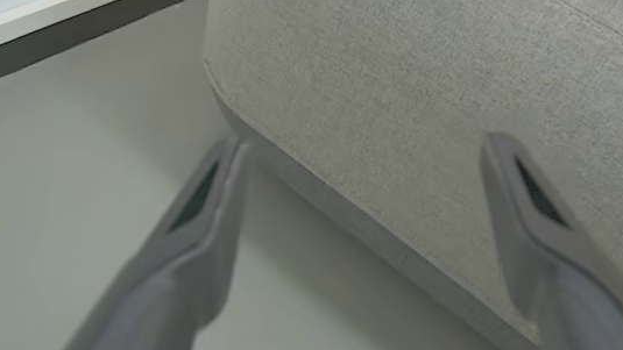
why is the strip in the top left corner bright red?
it's not red, it's dark grey and white
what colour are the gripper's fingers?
mostly grey
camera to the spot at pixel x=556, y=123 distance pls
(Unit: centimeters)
Roughly 32.0 cm.
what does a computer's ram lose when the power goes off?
the data stored in it
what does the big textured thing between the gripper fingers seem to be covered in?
woven fabric
